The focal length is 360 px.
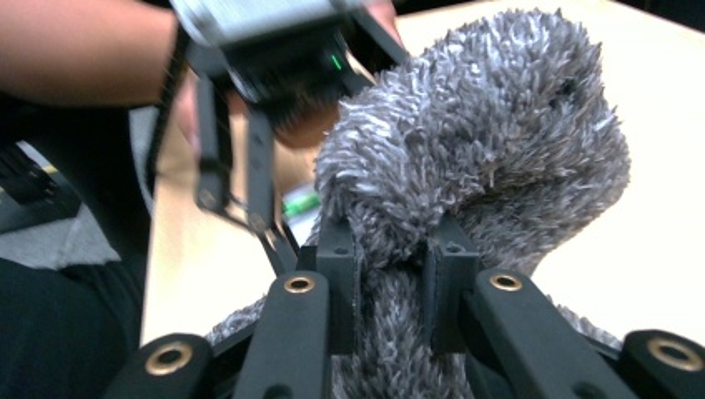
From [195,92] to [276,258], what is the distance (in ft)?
0.24

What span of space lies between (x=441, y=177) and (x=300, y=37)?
0.09 m

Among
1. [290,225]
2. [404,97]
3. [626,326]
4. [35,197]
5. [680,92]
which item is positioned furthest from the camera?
[35,197]

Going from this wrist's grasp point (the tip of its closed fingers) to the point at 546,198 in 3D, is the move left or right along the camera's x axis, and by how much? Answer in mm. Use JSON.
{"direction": "right", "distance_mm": 42}

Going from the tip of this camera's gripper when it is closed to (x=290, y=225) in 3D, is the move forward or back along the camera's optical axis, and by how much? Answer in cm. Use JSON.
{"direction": "forward", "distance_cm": 2.0}

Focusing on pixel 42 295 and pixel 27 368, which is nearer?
pixel 27 368

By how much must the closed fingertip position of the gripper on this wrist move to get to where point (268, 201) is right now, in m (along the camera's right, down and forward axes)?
(-0.042, -0.008, 0.030)

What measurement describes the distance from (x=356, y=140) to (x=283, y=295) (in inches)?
1.49

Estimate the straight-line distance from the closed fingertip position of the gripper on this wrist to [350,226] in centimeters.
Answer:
3.0

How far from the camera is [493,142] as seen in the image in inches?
3.19

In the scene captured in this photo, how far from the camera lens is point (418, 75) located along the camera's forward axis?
86 mm

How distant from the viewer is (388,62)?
156mm

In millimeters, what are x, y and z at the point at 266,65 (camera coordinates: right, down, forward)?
(-32, -51, 137)

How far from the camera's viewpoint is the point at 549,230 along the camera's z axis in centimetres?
9.7

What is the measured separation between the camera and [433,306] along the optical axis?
0.250 ft

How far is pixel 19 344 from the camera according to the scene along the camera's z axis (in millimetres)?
201

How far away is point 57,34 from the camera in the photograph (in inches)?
9.54

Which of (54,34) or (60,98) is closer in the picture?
(54,34)

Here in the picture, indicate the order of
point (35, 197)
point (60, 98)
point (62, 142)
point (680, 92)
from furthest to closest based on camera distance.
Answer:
point (35, 197) > point (62, 142) > point (680, 92) > point (60, 98)

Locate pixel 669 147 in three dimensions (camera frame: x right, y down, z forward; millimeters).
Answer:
(251, -42, 282)

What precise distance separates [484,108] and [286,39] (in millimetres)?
84

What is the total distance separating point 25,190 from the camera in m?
1.21

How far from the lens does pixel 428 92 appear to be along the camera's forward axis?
8.3 cm

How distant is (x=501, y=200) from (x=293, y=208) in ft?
0.23

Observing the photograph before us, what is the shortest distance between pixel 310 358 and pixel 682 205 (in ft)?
0.98

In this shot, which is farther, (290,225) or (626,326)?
(626,326)

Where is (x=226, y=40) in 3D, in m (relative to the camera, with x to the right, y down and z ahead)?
(-0.041, -0.053, 0.120)
